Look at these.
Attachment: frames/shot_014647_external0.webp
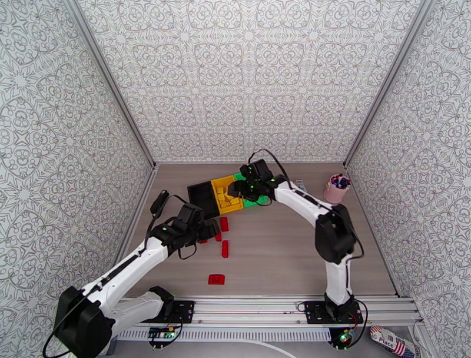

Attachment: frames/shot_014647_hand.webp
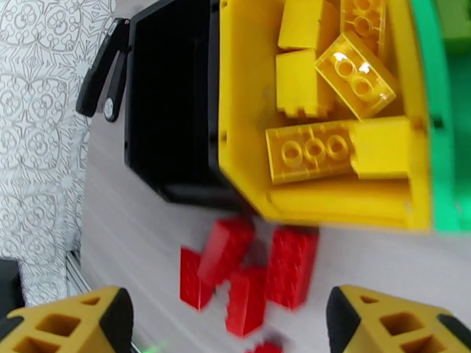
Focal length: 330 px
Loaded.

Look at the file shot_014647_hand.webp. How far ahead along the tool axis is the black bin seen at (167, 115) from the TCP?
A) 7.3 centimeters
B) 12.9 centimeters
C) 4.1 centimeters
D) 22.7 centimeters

D) 22.7 centimeters

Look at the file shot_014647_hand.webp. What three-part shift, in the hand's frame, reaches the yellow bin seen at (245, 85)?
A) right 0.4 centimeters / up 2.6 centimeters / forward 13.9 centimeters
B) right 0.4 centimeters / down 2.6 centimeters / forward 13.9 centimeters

A) right 0.4 centimeters / up 2.6 centimeters / forward 13.9 centimeters

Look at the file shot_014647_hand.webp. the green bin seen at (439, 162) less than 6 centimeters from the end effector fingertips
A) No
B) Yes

A) No

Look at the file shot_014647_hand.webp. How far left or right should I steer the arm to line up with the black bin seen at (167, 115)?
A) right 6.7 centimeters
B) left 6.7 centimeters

B) left 6.7 centimeters

